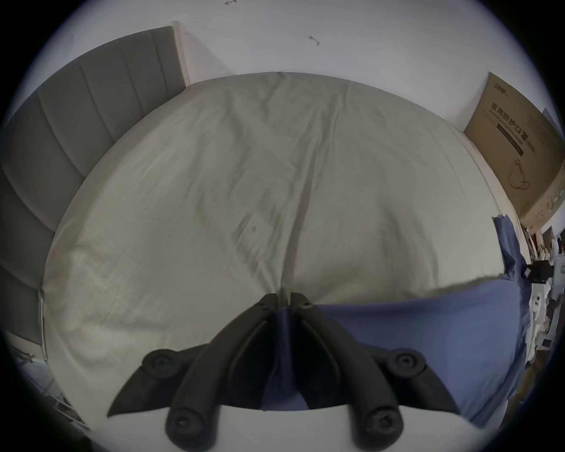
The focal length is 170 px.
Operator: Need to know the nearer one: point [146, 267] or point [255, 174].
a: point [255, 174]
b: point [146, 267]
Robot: b: point [146, 267]
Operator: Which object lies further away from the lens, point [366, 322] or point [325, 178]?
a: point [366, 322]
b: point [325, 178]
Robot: b: point [325, 178]
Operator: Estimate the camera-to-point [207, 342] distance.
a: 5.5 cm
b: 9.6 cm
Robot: b: 9.6 cm
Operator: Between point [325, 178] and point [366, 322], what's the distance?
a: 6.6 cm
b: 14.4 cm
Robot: b: 14.4 cm
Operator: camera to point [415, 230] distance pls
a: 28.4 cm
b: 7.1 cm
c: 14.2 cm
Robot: c: 14.2 cm
